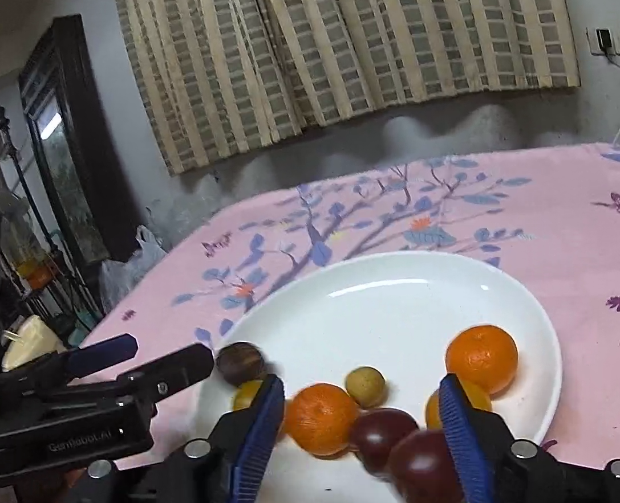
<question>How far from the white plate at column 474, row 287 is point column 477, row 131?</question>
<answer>Roughly 835 mm.</answer>
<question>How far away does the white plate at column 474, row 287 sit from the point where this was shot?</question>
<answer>Roughly 252 mm.</answer>
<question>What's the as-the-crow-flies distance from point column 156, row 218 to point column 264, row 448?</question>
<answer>Looks like 1629 mm.</answer>
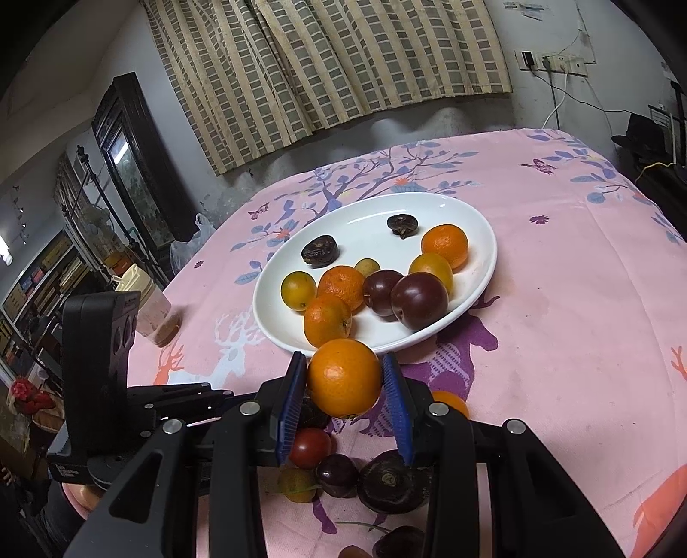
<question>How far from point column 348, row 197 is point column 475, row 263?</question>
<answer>Roughly 300 mm.</answer>
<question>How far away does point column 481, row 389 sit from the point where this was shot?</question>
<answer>Roughly 151 mm.</answer>
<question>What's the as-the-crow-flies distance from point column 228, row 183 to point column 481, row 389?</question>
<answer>Looks like 1543 mm.</answer>
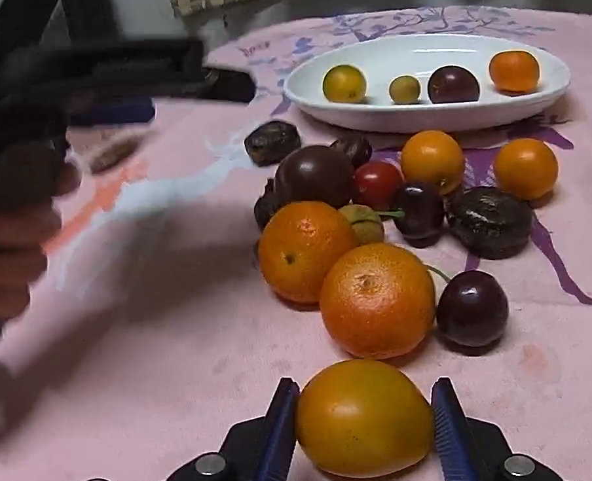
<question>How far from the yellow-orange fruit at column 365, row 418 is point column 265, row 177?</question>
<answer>Roughly 216 mm.</answer>
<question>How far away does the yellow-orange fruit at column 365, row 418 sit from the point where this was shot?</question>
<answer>Roughly 96 mm.</answer>
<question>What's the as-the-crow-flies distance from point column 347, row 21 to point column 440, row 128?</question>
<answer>Looks like 565 mm.</answer>
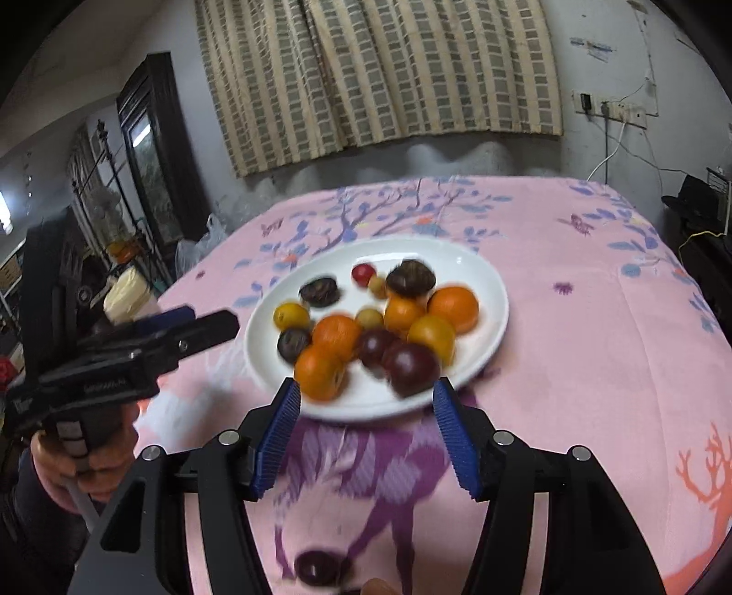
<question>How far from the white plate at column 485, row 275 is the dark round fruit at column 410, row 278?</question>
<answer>Roughly 87 mm.</answer>
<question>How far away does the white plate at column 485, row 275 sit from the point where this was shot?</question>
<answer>Roughly 260 mm.</answer>
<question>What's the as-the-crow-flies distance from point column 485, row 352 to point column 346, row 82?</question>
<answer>Looks like 951 mm.</answer>
